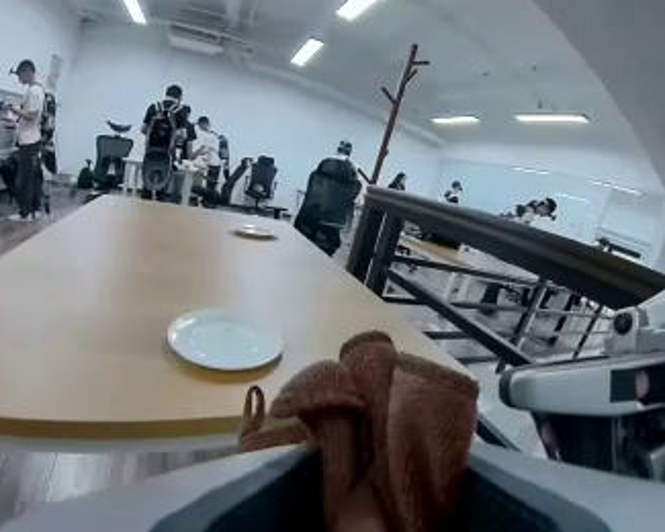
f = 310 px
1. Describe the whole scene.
A light wooden table with two white plates fills much of the view, and a bunched brown cloth sits in front of it at the bottom. Behind the table are black office chairs and several people standing or working in a white-walled room with ceiling lights. A dark railing and a branched wooden stand are to the right of the table.
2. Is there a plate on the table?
Yes, there is a plate on the table.
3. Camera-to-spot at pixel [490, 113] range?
4.51 m
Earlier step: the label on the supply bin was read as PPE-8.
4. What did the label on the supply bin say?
PPE-8
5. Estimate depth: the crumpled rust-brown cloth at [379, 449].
0.08 m
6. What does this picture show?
It shows a crumpled brown cloth at the near edge of a wooden table with white plates on it, in a bright room with people in the background.
